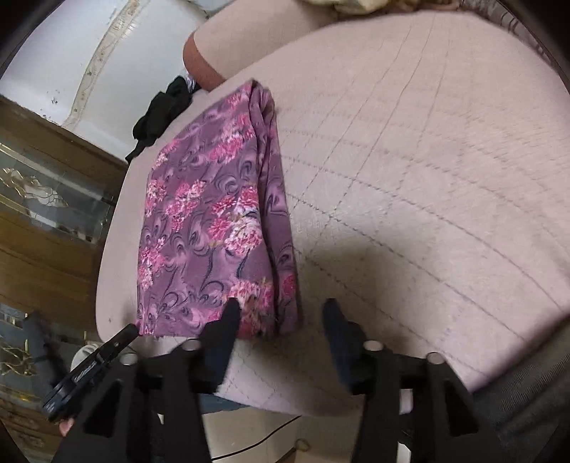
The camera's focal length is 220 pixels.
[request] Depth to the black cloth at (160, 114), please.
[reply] 521 mm
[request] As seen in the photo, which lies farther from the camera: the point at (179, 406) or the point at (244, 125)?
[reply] the point at (244, 125)
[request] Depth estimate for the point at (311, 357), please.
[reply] 126 mm
